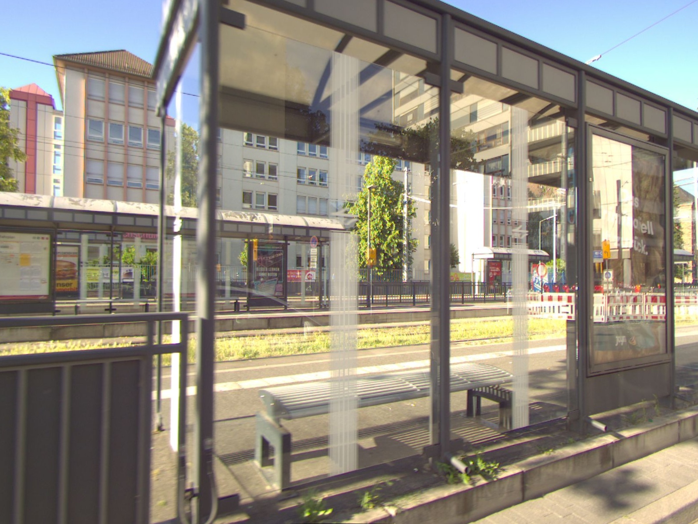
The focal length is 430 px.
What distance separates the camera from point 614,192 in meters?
3.58

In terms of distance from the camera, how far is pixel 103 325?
979cm

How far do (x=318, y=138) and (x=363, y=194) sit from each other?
43.0 meters

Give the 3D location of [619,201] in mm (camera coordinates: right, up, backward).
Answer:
(2222, 479, -3587)

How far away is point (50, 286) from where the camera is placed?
11.7 metres

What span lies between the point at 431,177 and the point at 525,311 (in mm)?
1135

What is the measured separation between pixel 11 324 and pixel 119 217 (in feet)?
11.1

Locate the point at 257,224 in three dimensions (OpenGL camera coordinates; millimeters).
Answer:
(-2796, 1080, -12981)

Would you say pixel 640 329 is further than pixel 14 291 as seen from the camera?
No

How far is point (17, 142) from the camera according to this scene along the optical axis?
3993 cm

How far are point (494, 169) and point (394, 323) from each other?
7894 millimetres

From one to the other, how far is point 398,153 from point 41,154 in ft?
158

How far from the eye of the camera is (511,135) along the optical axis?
2906mm

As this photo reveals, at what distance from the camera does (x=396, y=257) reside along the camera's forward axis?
43.5 metres

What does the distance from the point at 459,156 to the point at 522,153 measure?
2208 millimetres

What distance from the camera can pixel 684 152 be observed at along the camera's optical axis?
5.06 m

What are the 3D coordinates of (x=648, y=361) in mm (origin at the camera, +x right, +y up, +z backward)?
(2583, -831, -3762)

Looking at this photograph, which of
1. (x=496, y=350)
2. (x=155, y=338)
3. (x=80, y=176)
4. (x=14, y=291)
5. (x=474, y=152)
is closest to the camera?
(x=474, y=152)

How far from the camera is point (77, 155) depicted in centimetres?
3347

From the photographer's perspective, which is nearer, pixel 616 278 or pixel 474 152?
pixel 616 278

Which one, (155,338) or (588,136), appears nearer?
(588,136)

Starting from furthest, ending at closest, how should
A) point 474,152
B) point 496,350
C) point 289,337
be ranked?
point 289,337 → point 496,350 → point 474,152

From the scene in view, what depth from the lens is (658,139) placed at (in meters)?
4.04
